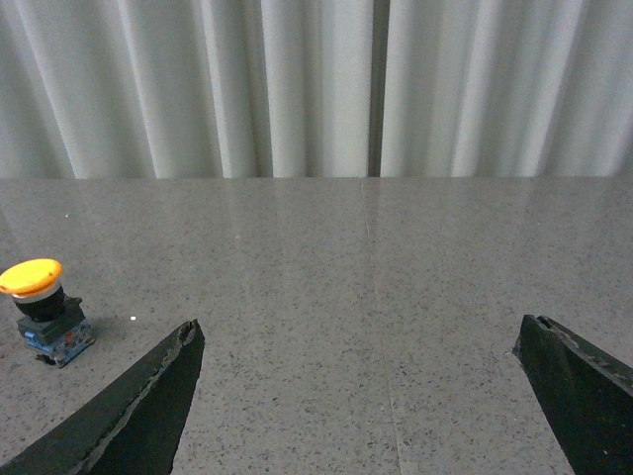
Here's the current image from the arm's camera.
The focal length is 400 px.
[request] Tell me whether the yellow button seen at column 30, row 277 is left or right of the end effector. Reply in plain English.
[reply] To center on the yellow button seen at column 30, row 277, the arm must translate left.
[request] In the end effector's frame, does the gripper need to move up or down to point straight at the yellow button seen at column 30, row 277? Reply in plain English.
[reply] To aim directly at the yellow button seen at column 30, row 277, the end effector must shift, in its own frame, down.
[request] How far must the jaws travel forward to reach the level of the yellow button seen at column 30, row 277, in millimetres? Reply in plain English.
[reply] Along the tool axis, the yellow button seen at column 30, row 277 sits beyond the tool tip by 144 mm.
